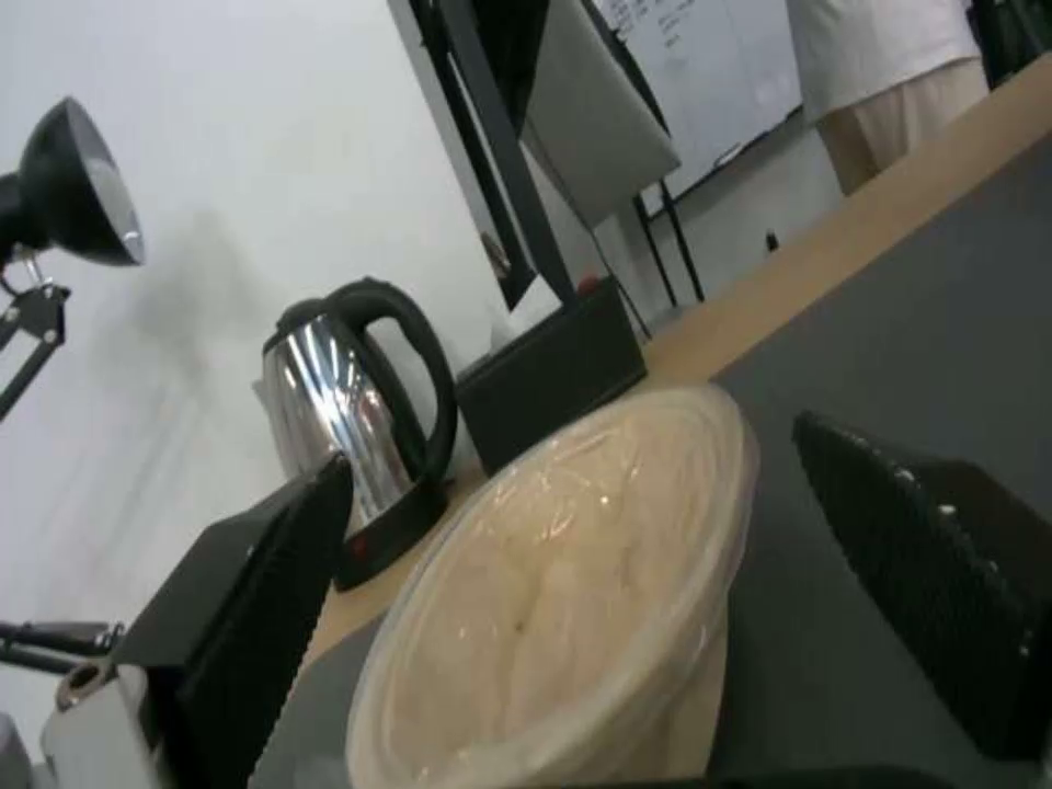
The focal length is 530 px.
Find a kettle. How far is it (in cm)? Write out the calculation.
Location: (334, 392)
Edge pixels: (283, 462), (454, 393)
Size in the image = √((454 − 283)² + (462 − 393)²) = 184 px
Actual size ≈ 19.7 cm
Depth = focal length × actual size ÷ size in the image = 530 × 19.7 ÷ 184 = 56.7 cm
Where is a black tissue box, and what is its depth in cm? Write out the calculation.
Location: (560, 370)
Edge pixels: (468, 430), (630, 324)
Size in the image = √((630 − 468)² + (430 − 324)²) = 194 px
Actual size ≈ 21.0 cm
Depth = focal length × actual size ÷ size in the image = 530 × 21.0 ÷ 194 = 57.4 cm
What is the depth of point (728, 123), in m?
2.518
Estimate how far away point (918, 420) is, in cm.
27.8
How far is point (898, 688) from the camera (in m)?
0.174
